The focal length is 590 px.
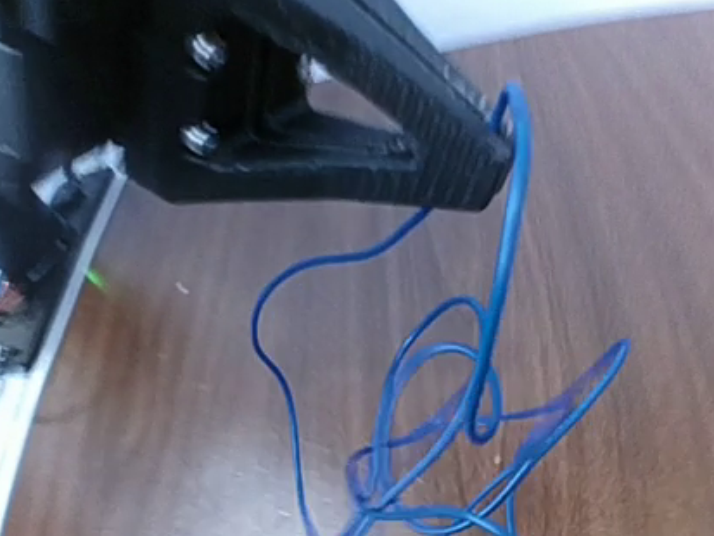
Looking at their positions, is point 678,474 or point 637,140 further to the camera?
point 637,140

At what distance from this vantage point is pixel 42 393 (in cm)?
33.9

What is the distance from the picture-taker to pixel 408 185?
0.116 metres

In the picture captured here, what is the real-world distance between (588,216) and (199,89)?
231 millimetres

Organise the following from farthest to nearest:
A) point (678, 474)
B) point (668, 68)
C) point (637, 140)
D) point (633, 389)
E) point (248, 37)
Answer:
point (668, 68) > point (637, 140) > point (633, 389) > point (678, 474) > point (248, 37)

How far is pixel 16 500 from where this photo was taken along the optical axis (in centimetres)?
28.9

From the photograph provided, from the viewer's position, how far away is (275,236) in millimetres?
354

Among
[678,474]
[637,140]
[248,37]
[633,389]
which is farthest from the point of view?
[637,140]

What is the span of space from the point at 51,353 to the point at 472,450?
0.286 metres

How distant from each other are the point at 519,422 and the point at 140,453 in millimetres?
192

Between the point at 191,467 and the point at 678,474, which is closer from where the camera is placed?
the point at 678,474

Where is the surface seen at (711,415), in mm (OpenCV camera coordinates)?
(143, 59, 202)

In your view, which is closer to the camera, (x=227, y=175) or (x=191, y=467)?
(x=227, y=175)

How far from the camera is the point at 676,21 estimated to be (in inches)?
14.60

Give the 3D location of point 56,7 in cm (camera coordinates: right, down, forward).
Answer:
(-5.3, -4.6, 8.8)

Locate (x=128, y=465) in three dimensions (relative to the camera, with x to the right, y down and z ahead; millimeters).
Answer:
(-121, 103, 281)

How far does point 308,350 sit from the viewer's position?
292 millimetres

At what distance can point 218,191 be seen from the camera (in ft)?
0.414

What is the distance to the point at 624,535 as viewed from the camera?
0.614ft

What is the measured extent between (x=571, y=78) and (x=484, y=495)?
0.278m

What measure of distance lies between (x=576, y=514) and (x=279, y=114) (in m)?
0.177

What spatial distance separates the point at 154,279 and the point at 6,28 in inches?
11.49

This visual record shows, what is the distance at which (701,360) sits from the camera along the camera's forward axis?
0.218 m
